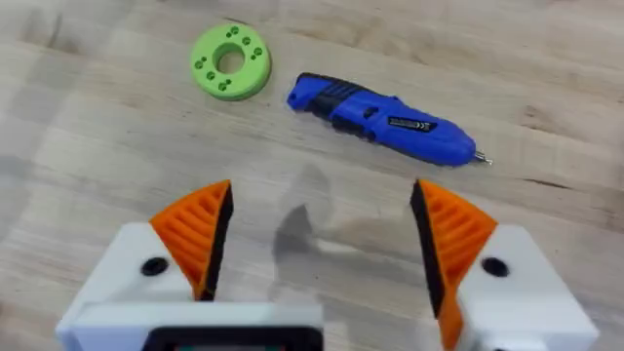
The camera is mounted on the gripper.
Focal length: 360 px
- real length of the blue screwdriver near (384,107): 22.7 centimetres
- width across the blue screwdriver near (384,107): 5.1 centimetres
